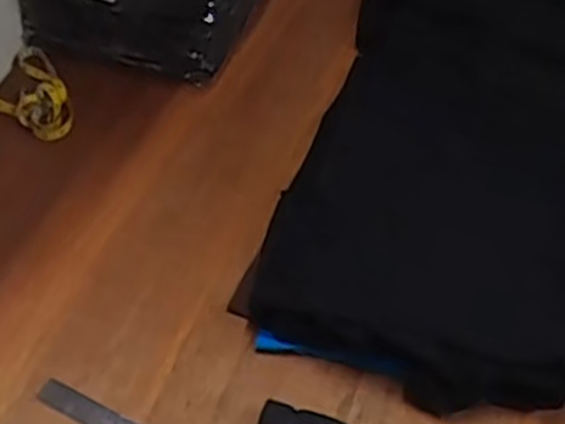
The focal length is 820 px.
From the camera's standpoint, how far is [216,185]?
3.416 feet

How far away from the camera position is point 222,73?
1.211m

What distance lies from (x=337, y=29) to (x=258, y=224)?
425 mm

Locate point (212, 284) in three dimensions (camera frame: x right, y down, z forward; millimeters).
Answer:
(-80, 82, 939)

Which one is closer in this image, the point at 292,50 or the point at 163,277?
the point at 163,277

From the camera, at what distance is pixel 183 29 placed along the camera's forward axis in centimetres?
111.7

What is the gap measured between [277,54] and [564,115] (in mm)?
433

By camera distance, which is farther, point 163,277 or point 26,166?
point 26,166

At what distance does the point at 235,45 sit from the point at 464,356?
634 millimetres

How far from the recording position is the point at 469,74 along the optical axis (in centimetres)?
120.1

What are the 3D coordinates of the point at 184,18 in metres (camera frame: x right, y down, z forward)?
(-0.133, -0.263, 1.105)

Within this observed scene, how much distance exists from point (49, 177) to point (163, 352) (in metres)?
0.303

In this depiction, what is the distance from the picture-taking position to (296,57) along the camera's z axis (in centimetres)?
126.6

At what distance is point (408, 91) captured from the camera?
1229 mm

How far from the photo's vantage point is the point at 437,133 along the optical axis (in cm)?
124.0

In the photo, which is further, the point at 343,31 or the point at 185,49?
the point at 343,31

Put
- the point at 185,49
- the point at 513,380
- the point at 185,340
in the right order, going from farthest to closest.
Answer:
the point at 185,49, the point at 185,340, the point at 513,380

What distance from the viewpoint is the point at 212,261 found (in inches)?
38.28

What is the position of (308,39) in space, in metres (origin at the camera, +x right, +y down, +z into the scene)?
(0.041, -0.269, 1.278)

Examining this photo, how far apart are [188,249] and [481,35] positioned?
553 mm

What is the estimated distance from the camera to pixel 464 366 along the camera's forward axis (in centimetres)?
79.7

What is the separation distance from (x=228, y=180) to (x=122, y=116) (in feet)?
0.676

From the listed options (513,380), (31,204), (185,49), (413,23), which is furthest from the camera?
(413,23)
